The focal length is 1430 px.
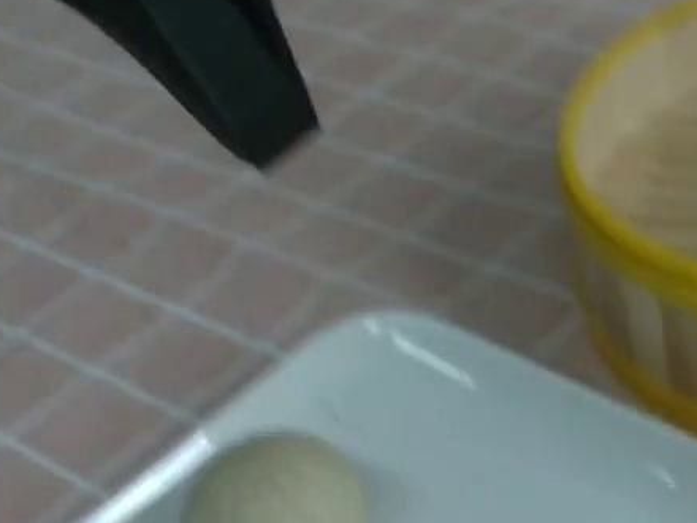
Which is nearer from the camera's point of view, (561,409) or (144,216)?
(561,409)

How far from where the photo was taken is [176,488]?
18.80 inches

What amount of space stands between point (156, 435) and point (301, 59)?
0.272 meters

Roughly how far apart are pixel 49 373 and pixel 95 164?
15.2cm

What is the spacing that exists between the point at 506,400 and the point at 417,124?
0.723ft

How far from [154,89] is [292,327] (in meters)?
0.231

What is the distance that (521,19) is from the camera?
727 mm

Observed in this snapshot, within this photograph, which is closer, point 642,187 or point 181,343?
point 642,187

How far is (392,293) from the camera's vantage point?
561 mm

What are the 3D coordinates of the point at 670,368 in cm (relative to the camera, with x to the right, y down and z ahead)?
(10.1, 3.4, 44.9)

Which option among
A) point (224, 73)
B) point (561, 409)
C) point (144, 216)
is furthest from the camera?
point (144, 216)

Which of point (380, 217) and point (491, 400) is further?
point (380, 217)

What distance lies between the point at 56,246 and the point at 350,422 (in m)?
0.207

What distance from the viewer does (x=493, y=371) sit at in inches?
18.75

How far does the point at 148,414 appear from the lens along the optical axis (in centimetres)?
53.9

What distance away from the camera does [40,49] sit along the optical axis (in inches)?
31.99

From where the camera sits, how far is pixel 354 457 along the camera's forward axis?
48.0 cm

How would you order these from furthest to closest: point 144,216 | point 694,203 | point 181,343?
point 144,216 > point 181,343 > point 694,203

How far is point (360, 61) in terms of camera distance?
0.727 meters

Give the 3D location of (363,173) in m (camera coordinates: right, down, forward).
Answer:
(0.007, -0.038, 0.637)

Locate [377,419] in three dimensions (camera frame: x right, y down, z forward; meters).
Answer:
(0.010, 0.053, 0.488)

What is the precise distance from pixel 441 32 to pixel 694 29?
0.646 feet

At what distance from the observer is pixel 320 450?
1.448 feet
